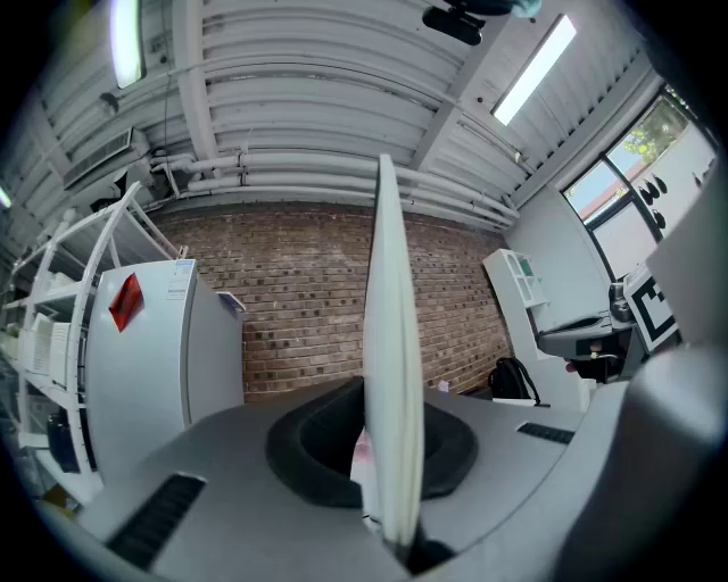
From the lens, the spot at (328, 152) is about 1.3 m away.
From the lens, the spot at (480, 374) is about 1.2 m away.
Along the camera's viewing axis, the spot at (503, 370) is 1.0 m out.
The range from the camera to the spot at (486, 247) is 2.0 m.
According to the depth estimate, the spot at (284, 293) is 1.0 m from the camera.
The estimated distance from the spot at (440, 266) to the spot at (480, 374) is 1.0 m.
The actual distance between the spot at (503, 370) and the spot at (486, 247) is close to 1.7 m.
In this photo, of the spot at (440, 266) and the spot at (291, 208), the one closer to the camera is the spot at (291, 208).
